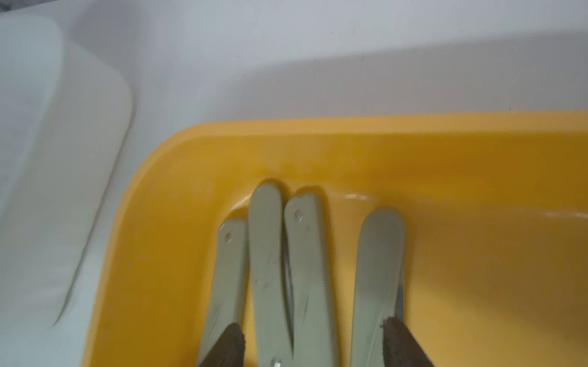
Q: does the spot at pixel (x=292, y=310) sit closer to the lens than the spot at pixel (x=485, y=198) does
A: No.
Q: does the spot at pixel (x=260, y=358) sit closer to the lens than the spot at pixel (x=198, y=296) does
A: Yes.
Q: does the spot at pixel (x=347, y=201) sit closer to the lens than the spot at pixel (x=327, y=45) does
A: Yes.
Q: Looking at this photo, what's the depth of the spot at pixel (x=251, y=189), in millimetres? Roughly is fine. Tell me briefly.
A: 182 mm from the camera.
Q: Next, the distance between the spot at pixel (x=251, y=189) and the spot at pixel (x=485, y=198). Report lengths in millimetres. Roughly is fine. Tell me briefly.
A: Straight line: 117 mm.
